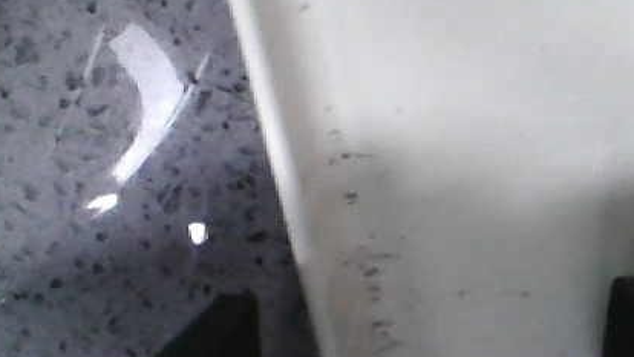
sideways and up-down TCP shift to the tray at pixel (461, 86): right: 0.5 cm, up: 3.5 cm
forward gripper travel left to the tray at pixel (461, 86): 1.9 cm
